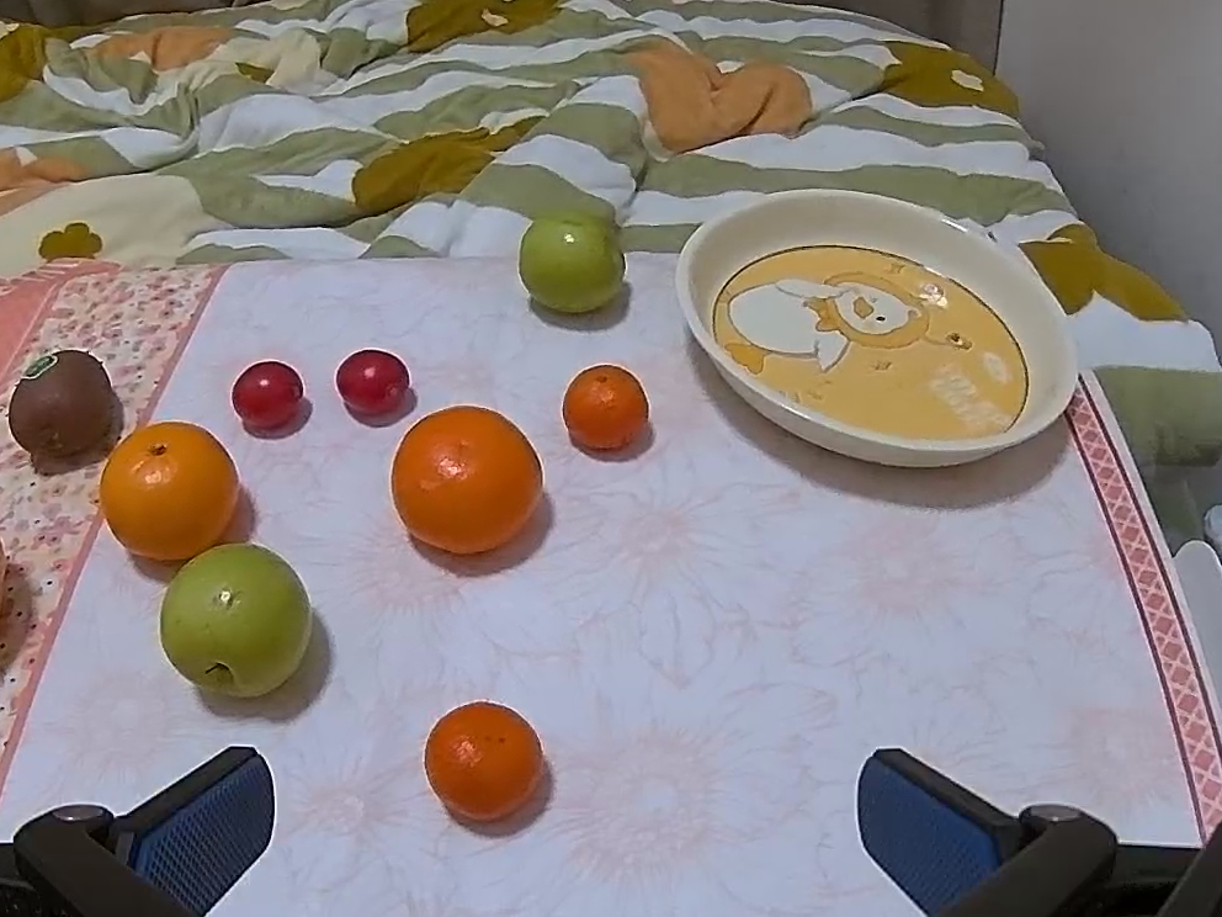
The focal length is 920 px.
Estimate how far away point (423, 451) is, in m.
0.34
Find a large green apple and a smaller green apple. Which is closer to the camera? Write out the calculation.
Large green apple: at (235, 620), depth ≈ 29.6 cm
Smaller green apple: at (572, 263), depth ≈ 42.7 cm
Depths: 29.6 < 42.7
Closer to the camera: large green apple
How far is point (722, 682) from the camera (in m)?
0.33
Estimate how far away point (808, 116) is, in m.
0.95
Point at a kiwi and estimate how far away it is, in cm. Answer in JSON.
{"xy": [62, 406], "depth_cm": 38.1}
